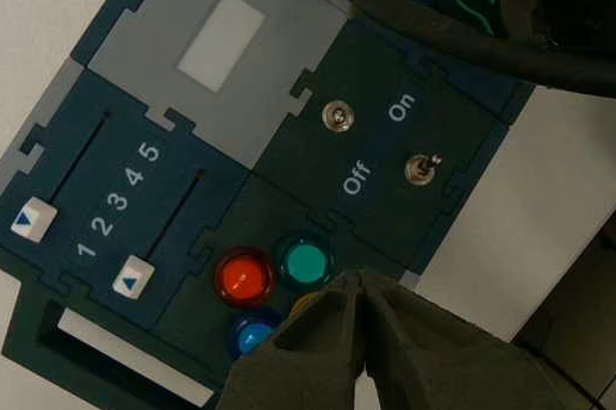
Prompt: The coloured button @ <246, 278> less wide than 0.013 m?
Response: Nope.

